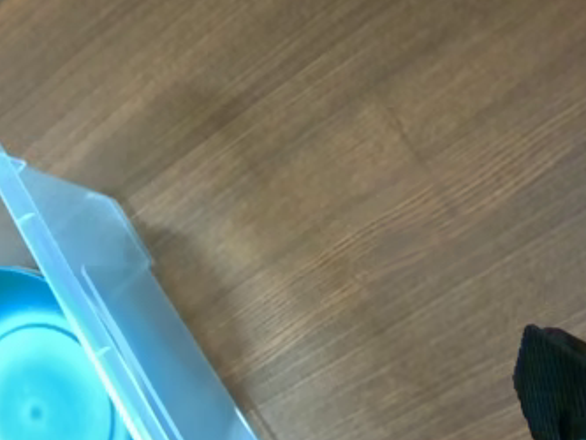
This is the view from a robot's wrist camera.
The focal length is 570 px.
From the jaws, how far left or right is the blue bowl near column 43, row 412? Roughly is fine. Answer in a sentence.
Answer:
It comes to 0.14 m to the left.
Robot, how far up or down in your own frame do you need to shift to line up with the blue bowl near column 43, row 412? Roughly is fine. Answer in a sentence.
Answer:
I'd say 0.25 m down.
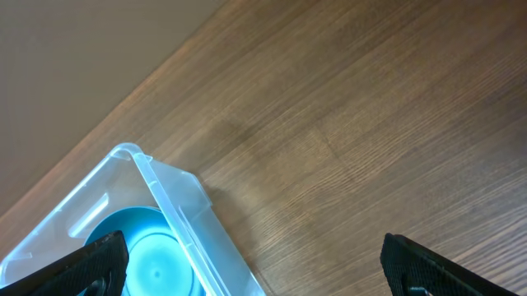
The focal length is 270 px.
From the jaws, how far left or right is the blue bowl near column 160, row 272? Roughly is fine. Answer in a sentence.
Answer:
It comes to 0.15 m to the left.
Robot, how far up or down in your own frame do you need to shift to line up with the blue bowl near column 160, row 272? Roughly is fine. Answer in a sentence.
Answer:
I'd say 0.25 m down.
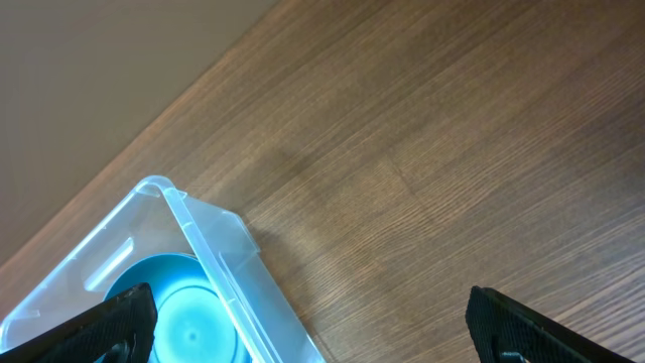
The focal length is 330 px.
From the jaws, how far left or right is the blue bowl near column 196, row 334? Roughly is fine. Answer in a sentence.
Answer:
It comes to 0.15 m to the left.
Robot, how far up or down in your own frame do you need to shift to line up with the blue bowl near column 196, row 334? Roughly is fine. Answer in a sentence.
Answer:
I'd say 0.25 m down.
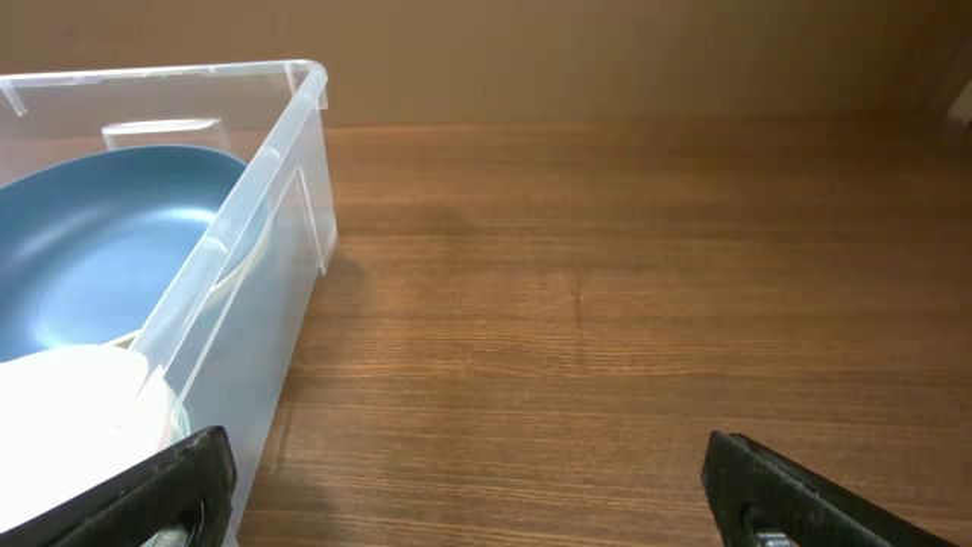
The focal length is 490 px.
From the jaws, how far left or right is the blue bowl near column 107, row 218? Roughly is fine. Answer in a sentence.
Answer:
It comes to 0.28 m to the left.
